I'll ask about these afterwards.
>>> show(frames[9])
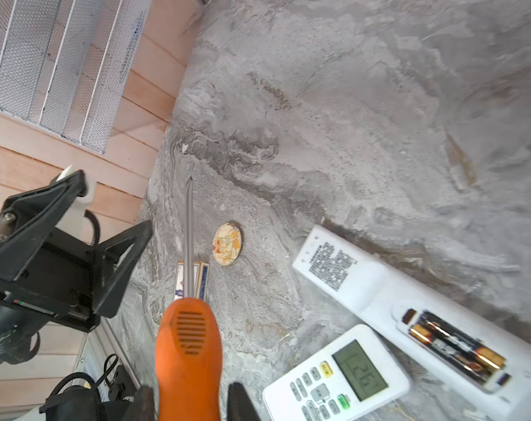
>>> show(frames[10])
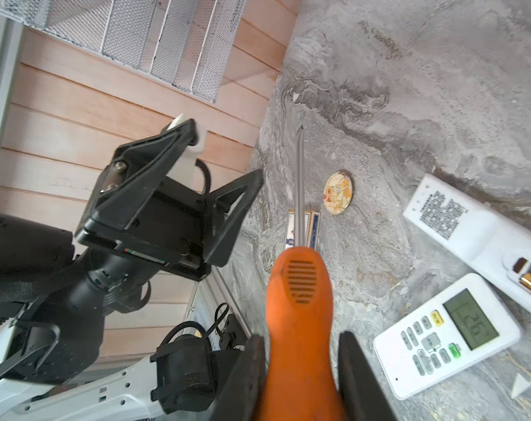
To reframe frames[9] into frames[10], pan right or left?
Left

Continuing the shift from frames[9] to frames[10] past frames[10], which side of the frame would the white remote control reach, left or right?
Right

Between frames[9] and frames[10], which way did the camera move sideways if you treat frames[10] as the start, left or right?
Right

